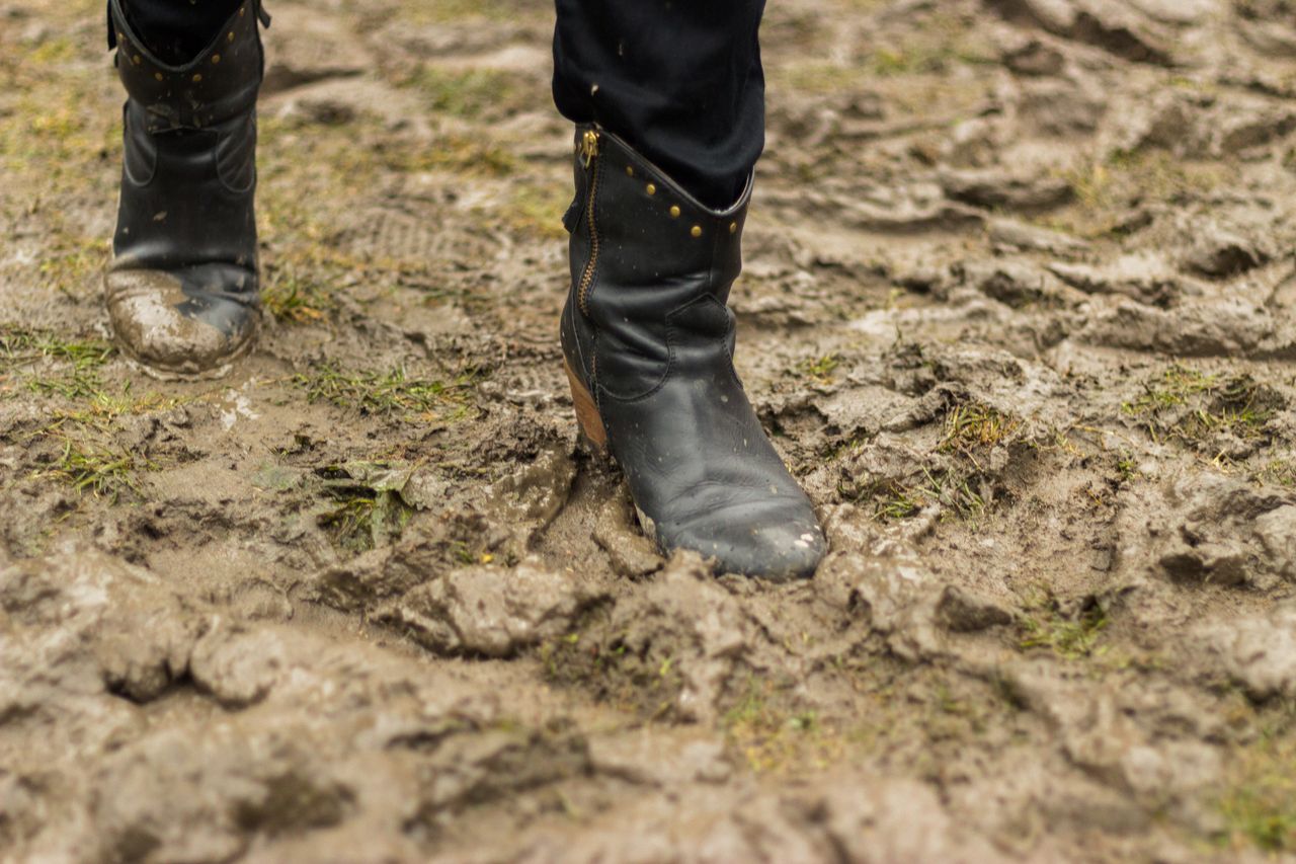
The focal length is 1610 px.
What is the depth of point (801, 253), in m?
1.28
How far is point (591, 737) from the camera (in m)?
0.77
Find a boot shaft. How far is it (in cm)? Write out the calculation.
Location: (644, 270)
Edges: (619, 138), (660, 379)
Size in the image = sqrt((660 - 619)^2 + (379 - 138)^2) = 244 px
Physical size: about 13.9 cm
Depth = focal length * physical size / size in the image = 1610 * 13.9 / 244 = 91.7 cm
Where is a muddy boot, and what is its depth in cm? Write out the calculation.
Location: (674, 368)
Edges: (588, 126), (744, 573)
Size in the image = sqrt((744 - 588)^2 + (573 - 126)^2) = 473 px
Physical size: about 27.0 cm
Depth = focal length * physical size / size in the image = 1610 * 27.0 / 473 = 91.9 cm
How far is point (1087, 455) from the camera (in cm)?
98.9
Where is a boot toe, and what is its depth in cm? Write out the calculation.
Location: (754, 540)
Edges: (658, 534), (826, 544)
Size in the image = sqrt((826 - 658)^2 + (544 - 534)^2) = 168 px
Physical size: about 9.2 cm
Depth = focal length * physical size / size in the image = 1610 * 9.2 / 168 = 88.2 cm
